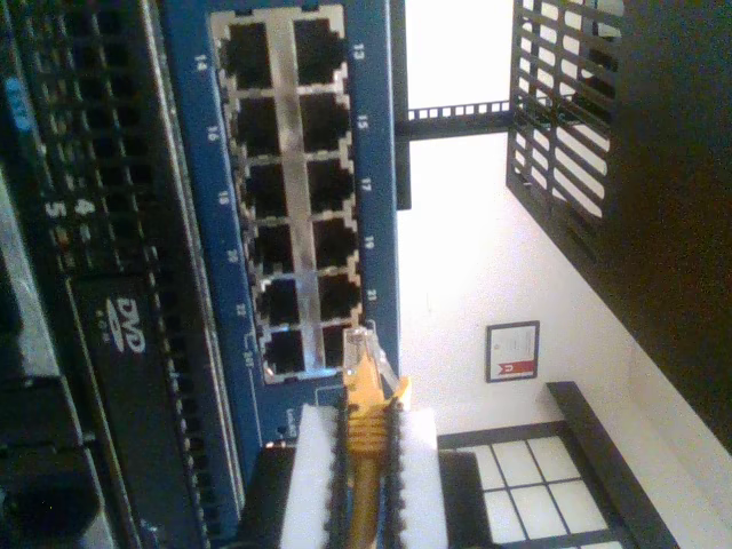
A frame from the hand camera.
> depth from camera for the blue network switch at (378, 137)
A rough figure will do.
around 0.15 meters
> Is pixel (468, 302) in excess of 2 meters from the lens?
yes
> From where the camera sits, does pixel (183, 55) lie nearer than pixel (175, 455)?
yes
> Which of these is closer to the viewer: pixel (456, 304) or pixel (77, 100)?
pixel (77, 100)
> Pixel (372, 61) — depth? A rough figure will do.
around 0.14 meters
